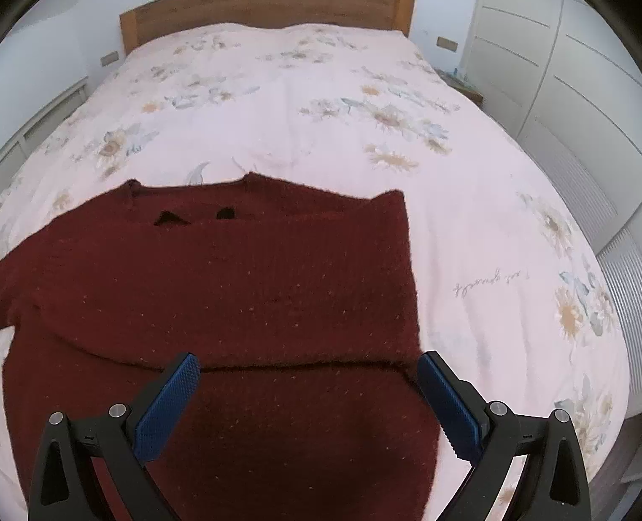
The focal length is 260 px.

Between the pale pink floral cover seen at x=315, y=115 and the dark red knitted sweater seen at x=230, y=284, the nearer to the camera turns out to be the dark red knitted sweater.
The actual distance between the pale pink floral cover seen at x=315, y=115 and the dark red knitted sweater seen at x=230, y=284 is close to 14.2 inches.
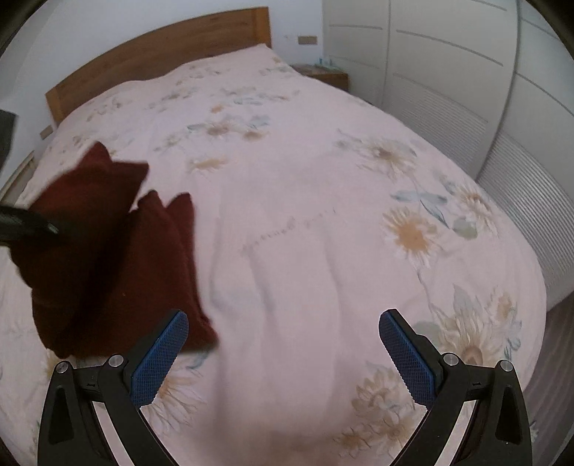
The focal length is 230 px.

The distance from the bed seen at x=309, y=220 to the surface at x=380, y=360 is 7.4 inches.
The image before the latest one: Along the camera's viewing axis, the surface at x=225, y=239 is 9.6 inches out.
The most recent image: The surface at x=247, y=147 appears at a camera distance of 16.5 inches.
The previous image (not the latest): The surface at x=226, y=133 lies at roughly 14.7 inches from the camera.
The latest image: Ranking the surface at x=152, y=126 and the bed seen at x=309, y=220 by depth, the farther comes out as the surface at x=152, y=126.
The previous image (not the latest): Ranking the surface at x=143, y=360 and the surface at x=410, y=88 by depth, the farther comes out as the surface at x=410, y=88.
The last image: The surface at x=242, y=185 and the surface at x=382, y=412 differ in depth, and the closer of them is the surface at x=382, y=412.
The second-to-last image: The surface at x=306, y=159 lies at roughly 13.3 inches from the camera.
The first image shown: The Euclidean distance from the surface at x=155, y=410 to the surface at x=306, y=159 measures 13.1 inches.
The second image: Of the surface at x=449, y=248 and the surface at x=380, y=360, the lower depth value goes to the surface at x=380, y=360.
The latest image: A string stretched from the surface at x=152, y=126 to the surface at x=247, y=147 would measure 17.9 inches.
